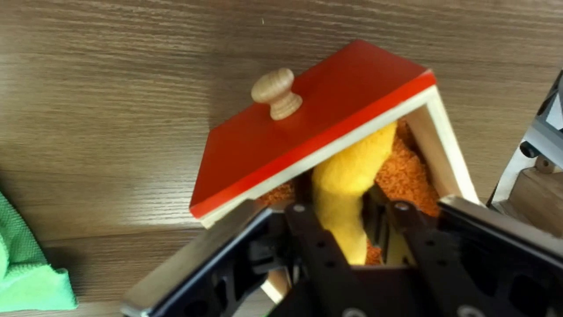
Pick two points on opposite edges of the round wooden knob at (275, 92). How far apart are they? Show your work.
Actual size: about 2.3 cm
Endpoints: (267, 74), (286, 117)
Apparent size = sqrt((286 - 267)^2 + (117 - 74)^2) = 47 px
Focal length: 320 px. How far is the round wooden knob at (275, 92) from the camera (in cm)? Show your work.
Distance = focal length * actual size / apparent size = 320 * 2.3 / 47 = 15.7 cm
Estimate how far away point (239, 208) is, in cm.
12.4
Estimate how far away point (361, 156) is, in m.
0.142
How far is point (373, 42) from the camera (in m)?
0.204
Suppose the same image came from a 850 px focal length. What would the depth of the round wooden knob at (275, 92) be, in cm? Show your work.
Distance = focal length * actual size / apparent size = 850 * 2.3 / 47 = 41.6 cm
